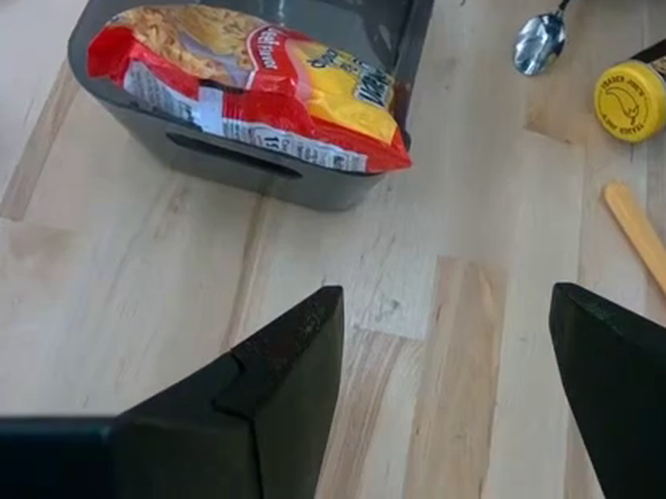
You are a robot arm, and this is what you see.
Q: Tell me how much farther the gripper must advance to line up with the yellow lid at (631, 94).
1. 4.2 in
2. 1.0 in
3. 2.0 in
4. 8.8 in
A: 4.
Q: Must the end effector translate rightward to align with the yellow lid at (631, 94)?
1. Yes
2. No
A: 1.
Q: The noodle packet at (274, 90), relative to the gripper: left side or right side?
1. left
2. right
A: 1.
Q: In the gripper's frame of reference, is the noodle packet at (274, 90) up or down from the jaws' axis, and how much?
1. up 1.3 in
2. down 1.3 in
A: 1.
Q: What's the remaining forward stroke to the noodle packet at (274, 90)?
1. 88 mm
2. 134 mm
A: 1.
